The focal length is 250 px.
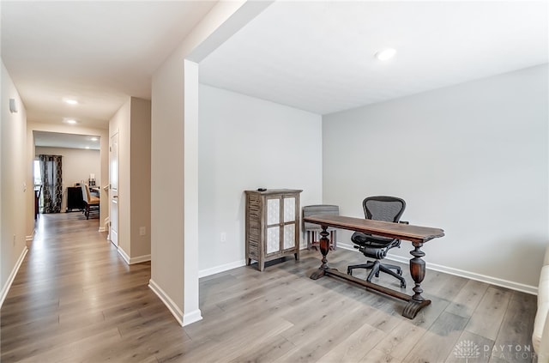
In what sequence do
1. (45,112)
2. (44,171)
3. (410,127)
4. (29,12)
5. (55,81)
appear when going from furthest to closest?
1. (44,171)
2. (45,112)
3. (410,127)
4. (55,81)
5. (29,12)

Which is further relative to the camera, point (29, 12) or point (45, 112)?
point (45, 112)

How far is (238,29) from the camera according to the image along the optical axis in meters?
1.68

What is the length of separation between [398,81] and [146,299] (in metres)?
3.69

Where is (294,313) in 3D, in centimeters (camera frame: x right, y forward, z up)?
(18, 227, -118)

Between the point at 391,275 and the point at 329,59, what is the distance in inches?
100

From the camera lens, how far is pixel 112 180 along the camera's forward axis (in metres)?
4.65

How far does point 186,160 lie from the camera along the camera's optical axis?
6.85ft

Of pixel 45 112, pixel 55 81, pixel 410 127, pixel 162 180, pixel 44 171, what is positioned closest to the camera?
pixel 162 180

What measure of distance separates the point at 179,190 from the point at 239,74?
1.52 m

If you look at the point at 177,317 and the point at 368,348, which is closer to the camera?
the point at 368,348

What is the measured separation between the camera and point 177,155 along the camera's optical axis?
7.20ft

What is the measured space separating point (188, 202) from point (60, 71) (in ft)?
7.06

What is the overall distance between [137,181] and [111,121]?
6.30ft

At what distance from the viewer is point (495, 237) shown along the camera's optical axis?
2.90m

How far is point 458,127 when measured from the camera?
316cm

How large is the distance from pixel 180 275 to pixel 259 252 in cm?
133

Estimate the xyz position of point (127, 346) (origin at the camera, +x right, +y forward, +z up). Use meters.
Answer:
(-1.05, 1.80, -1.17)

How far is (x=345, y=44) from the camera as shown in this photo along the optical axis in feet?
7.23

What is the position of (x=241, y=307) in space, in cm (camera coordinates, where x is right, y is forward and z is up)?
(-31, 237, -118)

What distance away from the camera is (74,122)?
5.07 meters

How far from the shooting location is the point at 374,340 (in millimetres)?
1905

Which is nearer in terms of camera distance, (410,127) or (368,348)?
(368,348)
